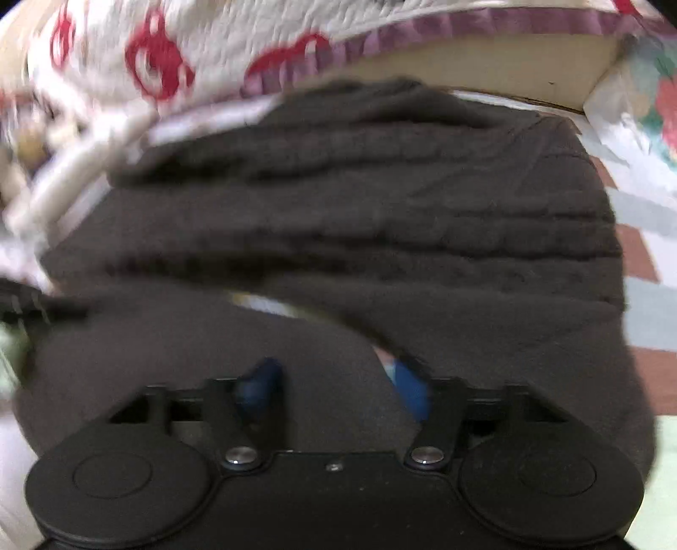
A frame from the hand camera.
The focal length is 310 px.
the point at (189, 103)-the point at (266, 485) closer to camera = The point at (266, 485).
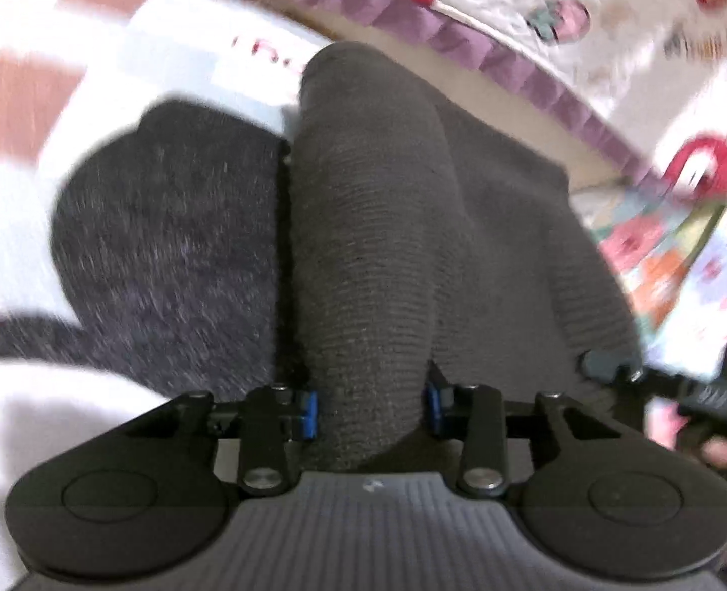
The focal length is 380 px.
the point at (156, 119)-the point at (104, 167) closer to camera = The point at (104, 167).
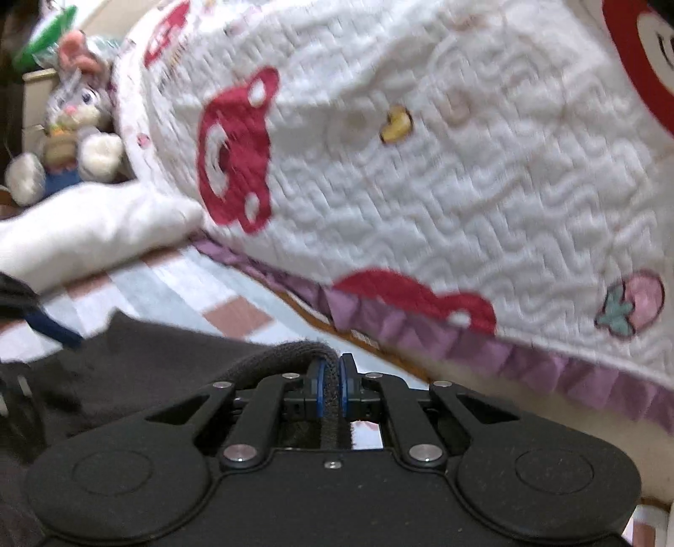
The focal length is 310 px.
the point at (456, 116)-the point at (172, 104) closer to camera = The point at (456, 116).
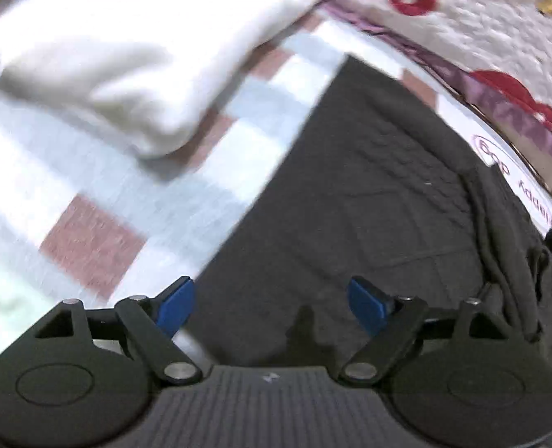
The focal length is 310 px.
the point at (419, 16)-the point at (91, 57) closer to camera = The point at (91, 57).
